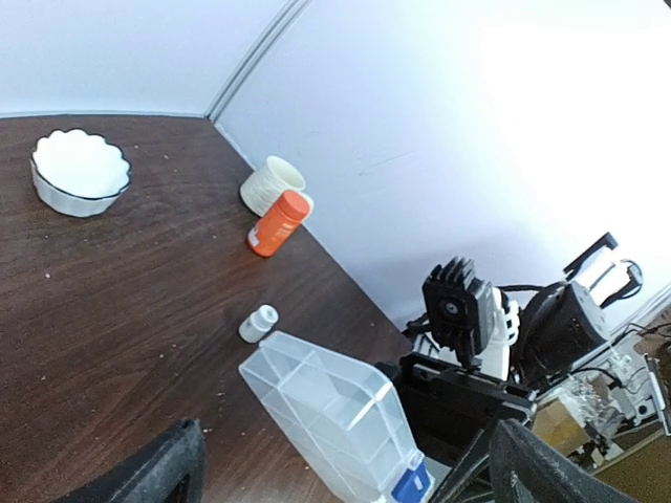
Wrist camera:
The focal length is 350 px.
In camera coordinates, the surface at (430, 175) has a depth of sixty-eight centimetres.
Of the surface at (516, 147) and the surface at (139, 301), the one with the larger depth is the surface at (516, 147).
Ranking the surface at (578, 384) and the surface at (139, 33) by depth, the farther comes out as the surface at (578, 384).
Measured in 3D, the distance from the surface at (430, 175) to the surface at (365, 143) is fifteen centimetres.
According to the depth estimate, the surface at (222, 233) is fifty-three centimetres from the camera.
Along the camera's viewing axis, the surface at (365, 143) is seventy-one centimetres out.
